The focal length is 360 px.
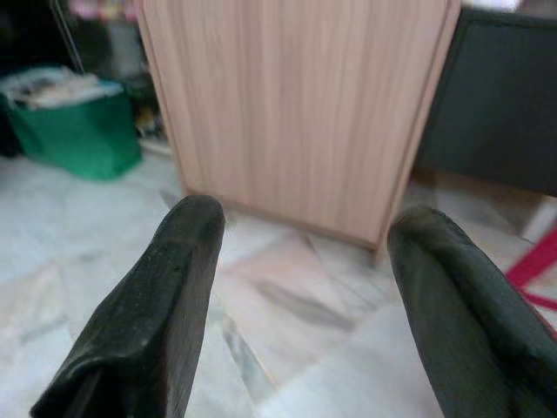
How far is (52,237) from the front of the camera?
957 millimetres

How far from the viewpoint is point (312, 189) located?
0.815 meters

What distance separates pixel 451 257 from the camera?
0.239 ft

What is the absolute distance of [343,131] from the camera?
27.02 inches

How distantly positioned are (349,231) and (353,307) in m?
0.180

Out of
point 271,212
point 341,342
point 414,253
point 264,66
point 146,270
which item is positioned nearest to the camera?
point 146,270

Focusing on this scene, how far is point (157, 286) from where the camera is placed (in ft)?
0.202

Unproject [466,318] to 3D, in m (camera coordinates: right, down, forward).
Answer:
(0.034, 0.020, 0.065)

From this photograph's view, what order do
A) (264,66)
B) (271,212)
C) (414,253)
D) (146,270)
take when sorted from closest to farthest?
(146,270) → (414,253) → (264,66) → (271,212)

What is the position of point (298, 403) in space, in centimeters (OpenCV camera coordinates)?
(3.3, 36.8, 66.6)

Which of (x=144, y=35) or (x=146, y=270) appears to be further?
(x=144, y=35)

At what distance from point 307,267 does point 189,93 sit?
50.4 centimetres

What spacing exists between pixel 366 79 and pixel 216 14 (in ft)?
0.959

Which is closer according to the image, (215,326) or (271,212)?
(215,326)

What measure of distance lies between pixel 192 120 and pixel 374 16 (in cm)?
45.6

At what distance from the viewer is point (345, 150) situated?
2.335 ft

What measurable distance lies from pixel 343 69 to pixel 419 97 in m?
0.136

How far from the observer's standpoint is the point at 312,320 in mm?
802

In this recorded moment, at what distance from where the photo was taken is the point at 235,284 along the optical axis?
34.19 inches

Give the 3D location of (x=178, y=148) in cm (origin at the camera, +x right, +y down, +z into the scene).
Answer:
(-26.0, -15.4, 89.5)

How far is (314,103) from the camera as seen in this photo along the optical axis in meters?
0.669

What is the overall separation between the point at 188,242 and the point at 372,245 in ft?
2.720

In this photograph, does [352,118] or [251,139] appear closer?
[352,118]
